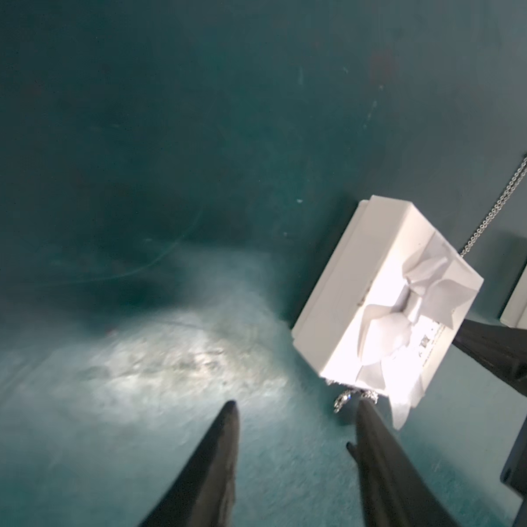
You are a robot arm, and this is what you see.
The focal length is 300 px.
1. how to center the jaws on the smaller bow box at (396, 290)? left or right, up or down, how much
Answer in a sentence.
The alignment correction needed for the smaller bow box at (396, 290) in the gripper's own frame is 1.6 inches to the right and 0.8 inches up.
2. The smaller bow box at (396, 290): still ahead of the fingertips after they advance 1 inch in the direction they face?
Yep
